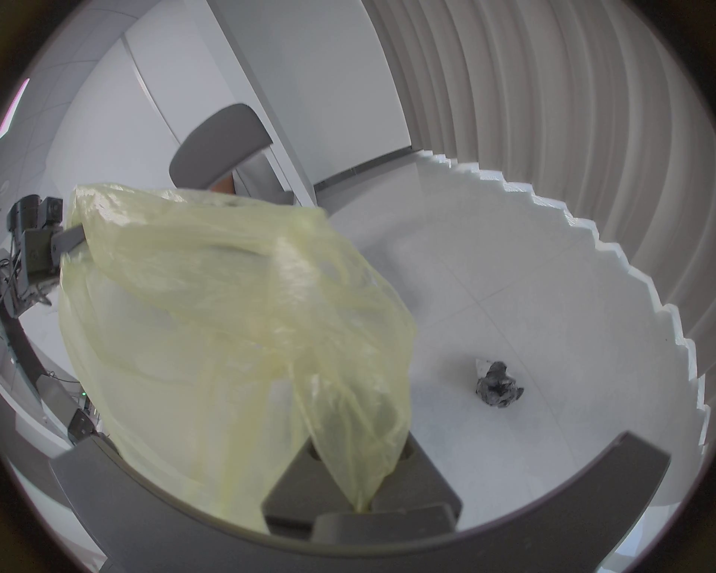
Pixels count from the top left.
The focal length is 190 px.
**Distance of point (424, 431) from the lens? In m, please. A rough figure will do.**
0.42

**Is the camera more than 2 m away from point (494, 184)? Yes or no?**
no

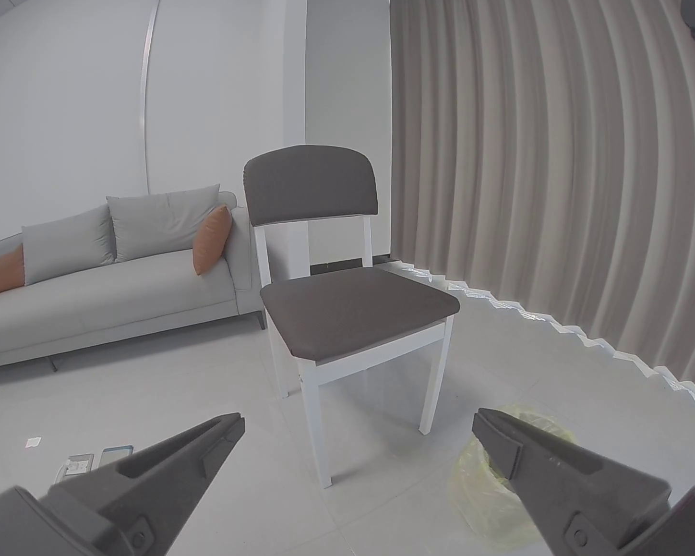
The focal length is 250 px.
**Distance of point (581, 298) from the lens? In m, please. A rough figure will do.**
1.09

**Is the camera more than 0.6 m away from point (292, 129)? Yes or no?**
yes

